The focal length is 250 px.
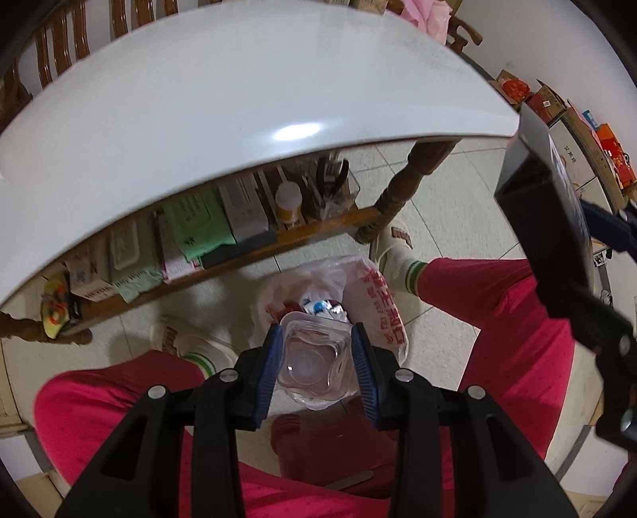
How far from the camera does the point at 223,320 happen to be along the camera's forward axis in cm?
57.2

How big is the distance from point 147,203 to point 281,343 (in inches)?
4.15

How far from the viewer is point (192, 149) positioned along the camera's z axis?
0.116 m

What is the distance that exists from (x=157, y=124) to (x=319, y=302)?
1.679 ft

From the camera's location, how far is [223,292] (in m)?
0.590

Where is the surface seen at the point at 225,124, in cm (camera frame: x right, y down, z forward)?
(-5.5, -8.6, 12.2)

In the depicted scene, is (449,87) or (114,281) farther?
(114,281)

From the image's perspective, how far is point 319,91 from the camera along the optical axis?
14.0 centimetres

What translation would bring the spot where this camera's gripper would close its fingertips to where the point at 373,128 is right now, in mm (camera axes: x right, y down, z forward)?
(38, -127, 10)

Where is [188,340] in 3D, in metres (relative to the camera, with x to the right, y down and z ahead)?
(-0.282, 0.158, 0.468)

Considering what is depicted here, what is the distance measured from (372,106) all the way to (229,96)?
0.100m

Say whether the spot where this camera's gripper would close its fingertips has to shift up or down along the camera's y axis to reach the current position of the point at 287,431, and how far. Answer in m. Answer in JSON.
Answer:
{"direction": "down", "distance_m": 0.322}

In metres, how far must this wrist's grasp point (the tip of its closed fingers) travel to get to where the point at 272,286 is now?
0.266

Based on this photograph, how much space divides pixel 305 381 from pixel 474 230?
2.986 feet

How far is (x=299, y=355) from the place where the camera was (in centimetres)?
11.6

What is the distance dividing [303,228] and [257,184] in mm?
140

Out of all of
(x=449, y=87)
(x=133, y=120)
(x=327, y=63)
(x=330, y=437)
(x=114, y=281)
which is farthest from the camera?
(x=330, y=437)

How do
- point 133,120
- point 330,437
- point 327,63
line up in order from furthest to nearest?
point 330,437, point 327,63, point 133,120

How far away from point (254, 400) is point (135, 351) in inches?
26.32

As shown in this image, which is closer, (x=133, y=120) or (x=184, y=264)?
(x=133, y=120)

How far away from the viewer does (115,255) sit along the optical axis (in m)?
0.331

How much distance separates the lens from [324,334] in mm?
120

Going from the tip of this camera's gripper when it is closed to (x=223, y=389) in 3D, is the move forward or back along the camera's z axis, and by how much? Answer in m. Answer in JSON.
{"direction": "back", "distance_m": 0.063}

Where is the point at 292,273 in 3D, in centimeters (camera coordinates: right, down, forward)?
(-3.9, 0.9, 39.1)

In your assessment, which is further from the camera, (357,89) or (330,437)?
(330,437)

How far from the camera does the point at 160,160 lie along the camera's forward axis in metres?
0.111

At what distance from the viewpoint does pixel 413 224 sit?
2.386 ft
